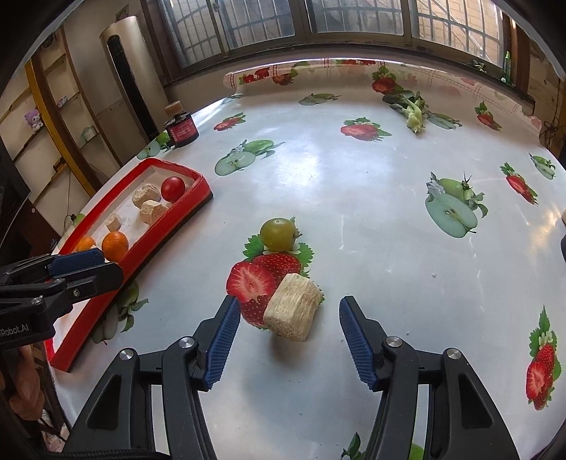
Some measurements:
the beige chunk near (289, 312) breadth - 2.7 centimetres.
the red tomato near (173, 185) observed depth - 22.6 centimetres.
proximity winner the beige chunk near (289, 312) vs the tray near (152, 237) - The beige chunk.
